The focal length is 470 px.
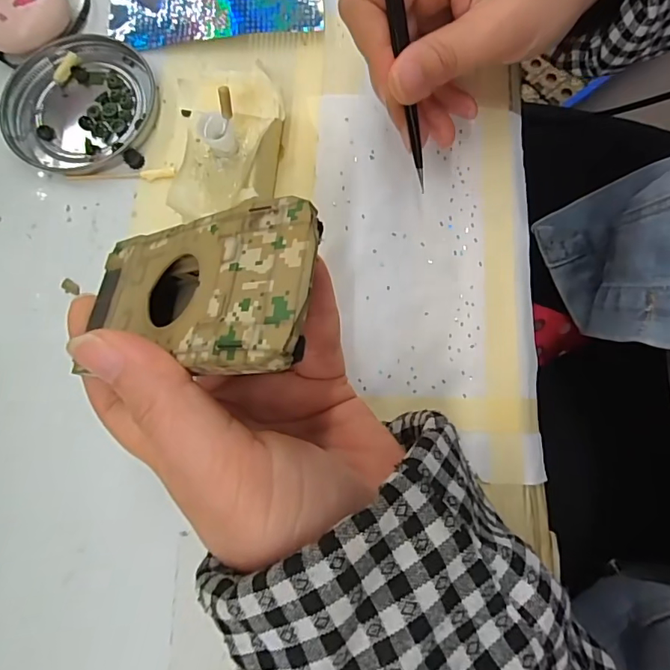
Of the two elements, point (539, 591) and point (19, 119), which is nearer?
point (539, 591)

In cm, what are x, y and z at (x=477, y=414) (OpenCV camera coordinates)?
(6.6, 3.5, 21.5)

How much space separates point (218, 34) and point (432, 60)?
0.138 metres

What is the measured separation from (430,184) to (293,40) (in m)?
0.112

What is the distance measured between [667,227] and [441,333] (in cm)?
15.0

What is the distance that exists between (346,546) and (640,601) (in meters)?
0.240

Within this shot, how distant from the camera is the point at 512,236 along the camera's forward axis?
22.4cm

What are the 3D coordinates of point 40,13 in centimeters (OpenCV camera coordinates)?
(-15.4, -17.1, 24.8)

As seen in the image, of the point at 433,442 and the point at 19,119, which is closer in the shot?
the point at 433,442

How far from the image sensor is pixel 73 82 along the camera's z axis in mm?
261

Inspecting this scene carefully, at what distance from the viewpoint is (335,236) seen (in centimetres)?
23.3

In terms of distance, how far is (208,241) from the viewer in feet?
0.489

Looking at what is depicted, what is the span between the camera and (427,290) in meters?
0.226

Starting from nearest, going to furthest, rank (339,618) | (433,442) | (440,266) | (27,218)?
1. (339,618)
2. (433,442)
3. (440,266)
4. (27,218)

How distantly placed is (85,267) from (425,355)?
0.573ft

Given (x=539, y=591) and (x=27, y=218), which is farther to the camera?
(x=27, y=218)

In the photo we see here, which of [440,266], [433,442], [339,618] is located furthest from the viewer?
[440,266]

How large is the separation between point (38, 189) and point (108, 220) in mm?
41

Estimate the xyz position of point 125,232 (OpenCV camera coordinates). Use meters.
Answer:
(-0.105, -0.054, 0.249)

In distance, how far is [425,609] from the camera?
0.400 ft

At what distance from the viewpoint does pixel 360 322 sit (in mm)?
229

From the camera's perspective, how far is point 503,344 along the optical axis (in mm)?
218

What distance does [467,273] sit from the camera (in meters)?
0.223
